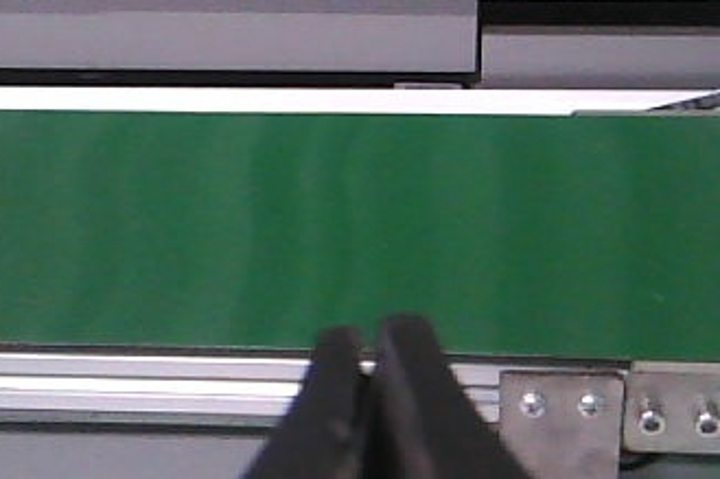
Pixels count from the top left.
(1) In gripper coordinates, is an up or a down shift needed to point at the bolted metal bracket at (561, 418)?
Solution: down
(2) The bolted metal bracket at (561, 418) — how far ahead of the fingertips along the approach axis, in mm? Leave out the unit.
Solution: 149
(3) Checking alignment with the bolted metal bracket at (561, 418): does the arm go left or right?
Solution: right
